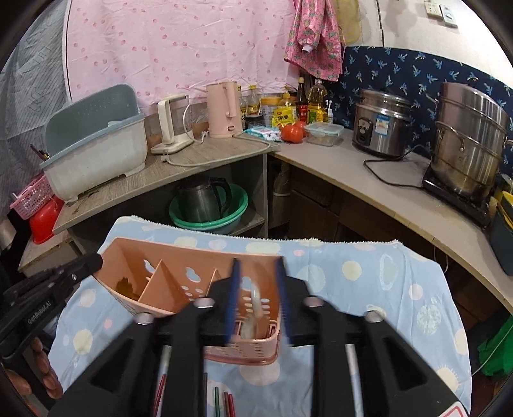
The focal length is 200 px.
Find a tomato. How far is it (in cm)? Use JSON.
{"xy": [292, 131], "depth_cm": 74.9}
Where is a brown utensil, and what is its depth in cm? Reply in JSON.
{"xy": [127, 285], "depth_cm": 19.3}
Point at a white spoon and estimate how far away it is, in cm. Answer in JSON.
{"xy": [255, 305], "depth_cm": 19.9}
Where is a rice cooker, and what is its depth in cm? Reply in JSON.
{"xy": [382, 125], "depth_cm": 57.4}
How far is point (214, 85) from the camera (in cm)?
65.8
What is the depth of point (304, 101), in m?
0.892
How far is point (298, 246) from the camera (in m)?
0.347
